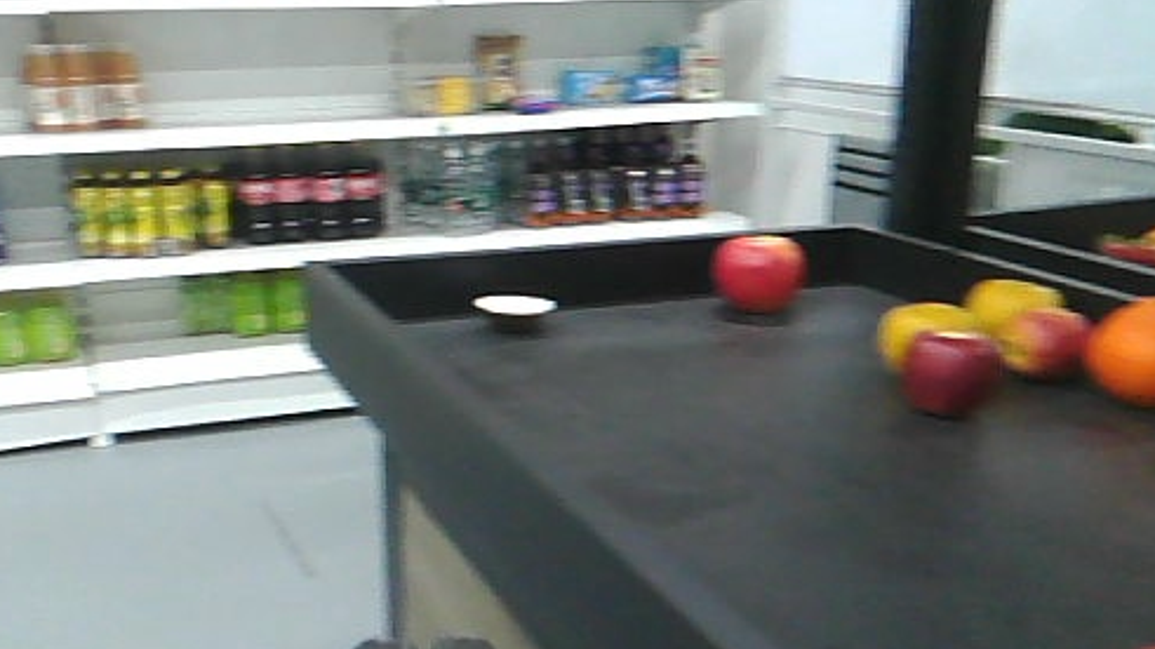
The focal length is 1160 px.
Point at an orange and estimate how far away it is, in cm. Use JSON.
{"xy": [1135, 346], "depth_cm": 100.9}
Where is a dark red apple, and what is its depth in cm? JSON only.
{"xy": [951, 370], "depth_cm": 98.8}
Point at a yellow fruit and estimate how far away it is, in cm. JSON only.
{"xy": [913, 318], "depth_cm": 107.5}
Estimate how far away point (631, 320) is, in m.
1.31
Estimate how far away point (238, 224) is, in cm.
305.5
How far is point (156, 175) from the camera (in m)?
2.87
